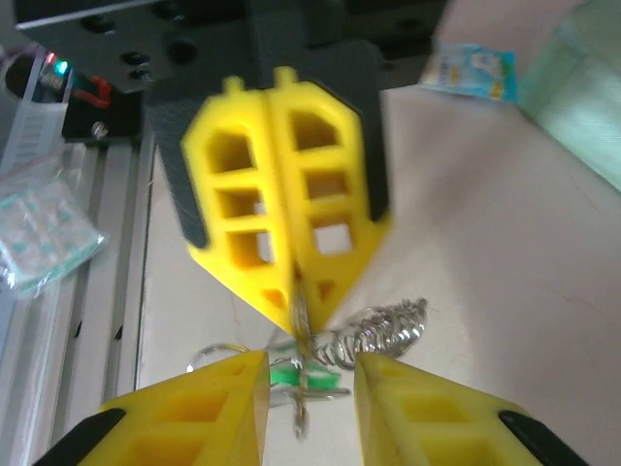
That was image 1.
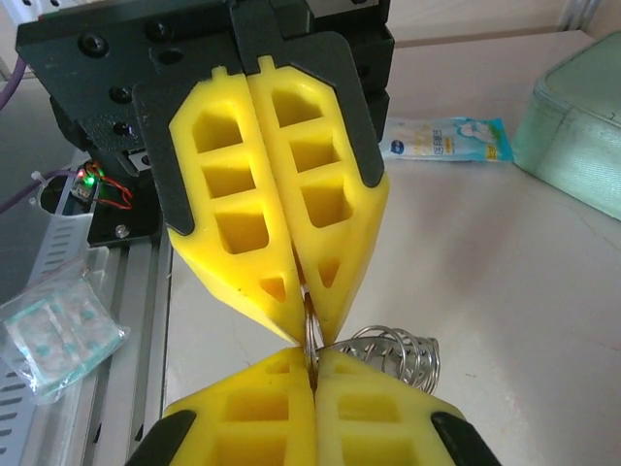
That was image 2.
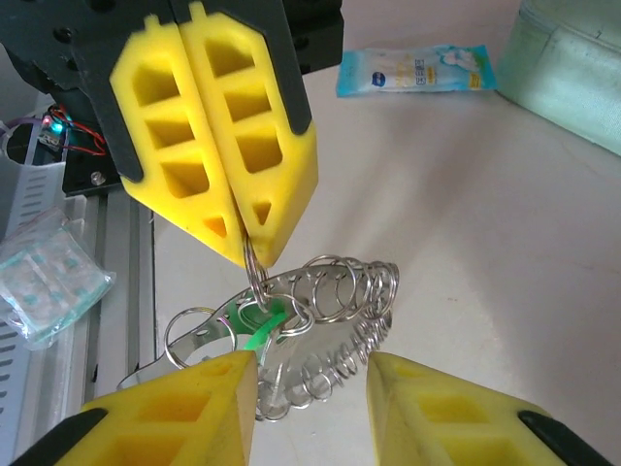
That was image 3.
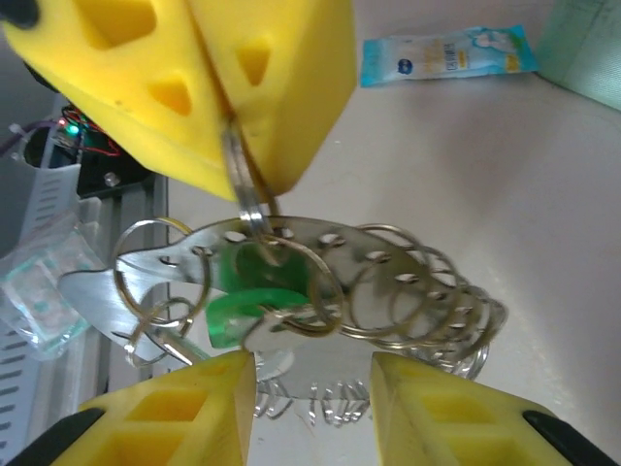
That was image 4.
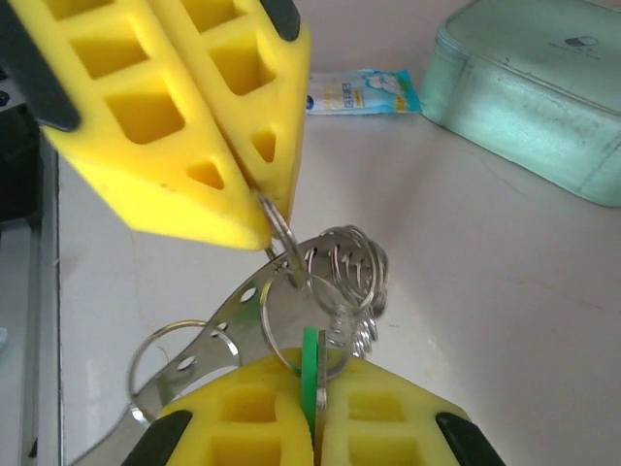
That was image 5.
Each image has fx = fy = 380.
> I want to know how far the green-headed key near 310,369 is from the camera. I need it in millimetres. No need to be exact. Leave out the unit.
70
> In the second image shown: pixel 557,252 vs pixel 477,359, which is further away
pixel 557,252
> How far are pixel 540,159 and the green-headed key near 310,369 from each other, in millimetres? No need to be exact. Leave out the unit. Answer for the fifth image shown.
399
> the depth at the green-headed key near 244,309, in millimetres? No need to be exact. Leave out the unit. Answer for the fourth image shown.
87
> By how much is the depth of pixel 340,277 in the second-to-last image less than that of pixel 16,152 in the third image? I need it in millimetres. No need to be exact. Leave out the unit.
310
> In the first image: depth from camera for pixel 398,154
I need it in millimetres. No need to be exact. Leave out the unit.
378
